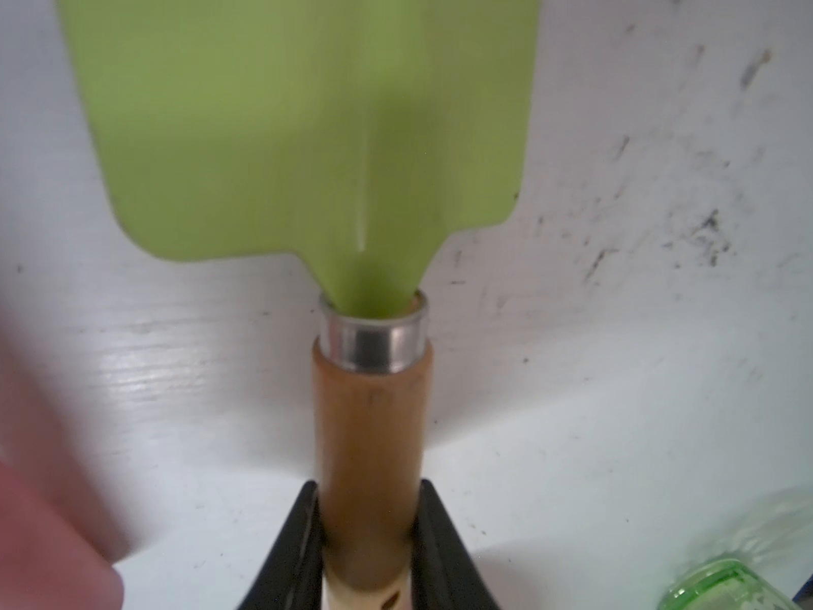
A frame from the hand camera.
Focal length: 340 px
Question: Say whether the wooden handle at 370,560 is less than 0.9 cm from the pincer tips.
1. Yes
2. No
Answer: 2

